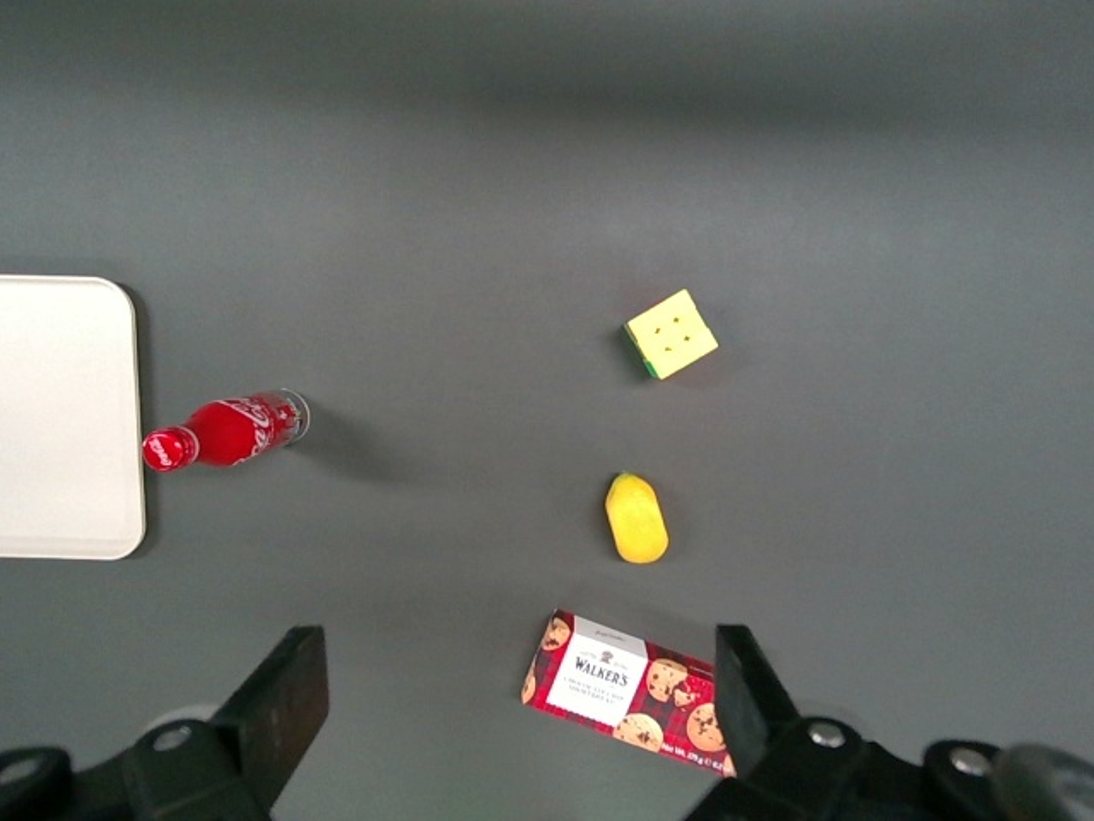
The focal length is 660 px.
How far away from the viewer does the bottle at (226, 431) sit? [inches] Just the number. 19.4
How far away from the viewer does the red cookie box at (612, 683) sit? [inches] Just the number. 23.9
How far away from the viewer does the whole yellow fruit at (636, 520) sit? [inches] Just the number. 23.0
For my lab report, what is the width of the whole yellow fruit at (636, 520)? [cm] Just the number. 4.6
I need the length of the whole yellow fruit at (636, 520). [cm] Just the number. 8.2
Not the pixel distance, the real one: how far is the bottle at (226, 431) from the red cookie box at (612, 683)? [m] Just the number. 0.399
